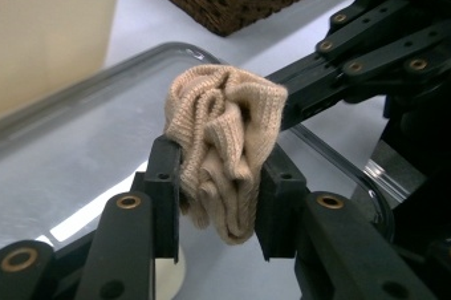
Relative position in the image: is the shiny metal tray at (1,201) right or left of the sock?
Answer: left
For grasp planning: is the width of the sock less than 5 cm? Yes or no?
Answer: yes
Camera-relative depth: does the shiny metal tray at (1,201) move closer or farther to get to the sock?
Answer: closer
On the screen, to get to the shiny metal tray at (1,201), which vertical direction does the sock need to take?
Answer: down
